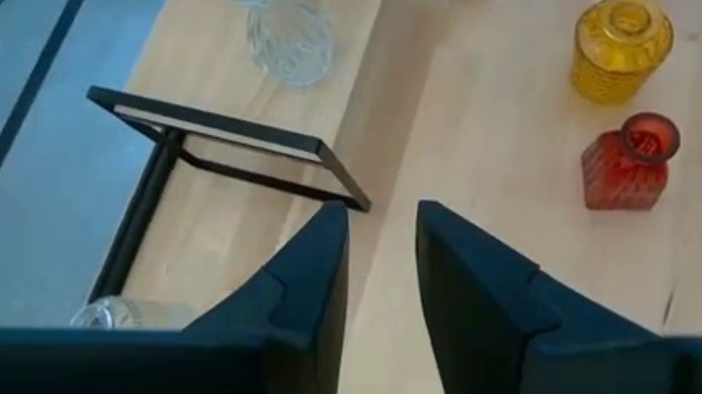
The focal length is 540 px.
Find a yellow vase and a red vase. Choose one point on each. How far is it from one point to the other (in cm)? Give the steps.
Yellow vase: pixel (623, 40), depth ≈ 41.0 cm
Red vase: pixel (627, 157), depth ≈ 37.8 cm
Difference across the image ≈ 9.0 cm
Depth difference = 41.0 - 37.8 = 3.2 cm
Straight-line distance = √(difference across the image² + depth difference²) = √(9.0² + 3.2²) = 9.6 cm
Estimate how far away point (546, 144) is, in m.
0.490
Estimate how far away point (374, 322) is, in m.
0.470
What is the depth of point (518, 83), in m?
0.518
